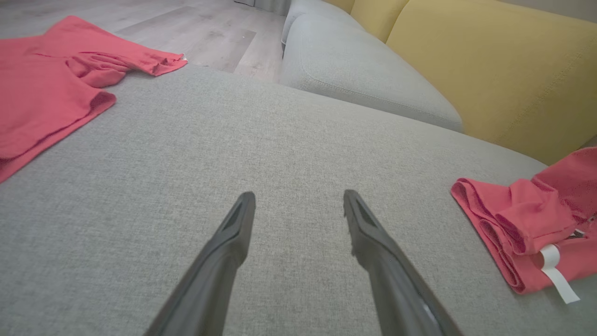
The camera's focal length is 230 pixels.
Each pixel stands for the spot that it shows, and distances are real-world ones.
Work out how far point (253,19) is from point (461,283).
=> roughly 300.4 centimeters
For the log: distance between point (86,235) and point (341,57)?
=> roughly 74.9 centimeters
What distance is point (86,235) from the camera at?
=> roughly 14.1 centimeters
Say the depth of point (253,19).
=> roughly 247.3 centimeters
Quick check: how far is point (86,127) from point (495,283)?
=> roughly 39.9 centimeters
Quick one: point (86,127) or point (341,57), which is farther out from the camera?
=> point (341,57)
